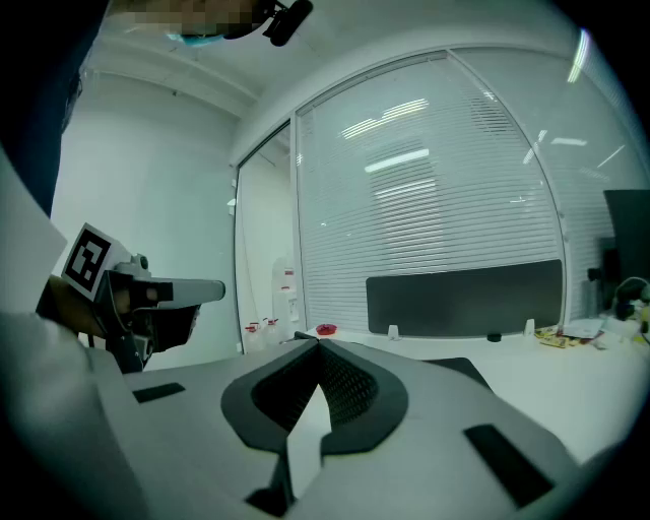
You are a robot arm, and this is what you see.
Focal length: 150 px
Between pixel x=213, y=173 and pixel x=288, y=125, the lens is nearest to pixel x=288, y=125.
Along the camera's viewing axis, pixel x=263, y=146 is 1325 mm out.
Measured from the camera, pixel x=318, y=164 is 849 mm away.
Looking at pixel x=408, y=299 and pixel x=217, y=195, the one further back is pixel x=217, y=195.
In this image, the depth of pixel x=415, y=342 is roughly 486 mm.
